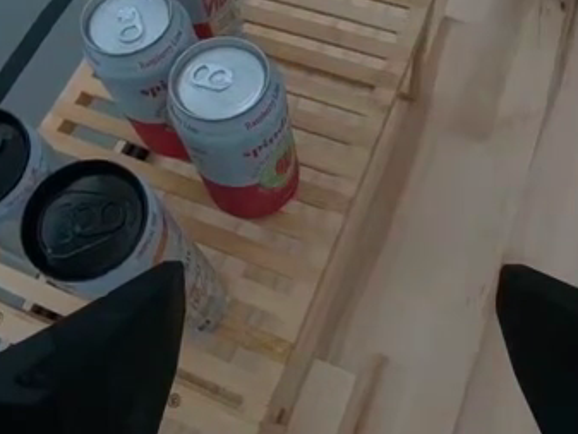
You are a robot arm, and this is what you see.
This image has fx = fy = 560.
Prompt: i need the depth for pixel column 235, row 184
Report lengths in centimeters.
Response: 33.0

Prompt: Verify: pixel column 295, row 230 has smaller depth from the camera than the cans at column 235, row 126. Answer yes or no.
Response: No.

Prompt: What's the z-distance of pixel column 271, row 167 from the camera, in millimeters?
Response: 327

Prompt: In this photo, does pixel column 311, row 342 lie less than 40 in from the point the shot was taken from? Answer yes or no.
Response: Yes.

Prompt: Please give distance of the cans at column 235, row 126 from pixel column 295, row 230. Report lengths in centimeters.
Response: 11.6

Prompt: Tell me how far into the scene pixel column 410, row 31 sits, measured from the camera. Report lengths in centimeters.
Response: 43.4

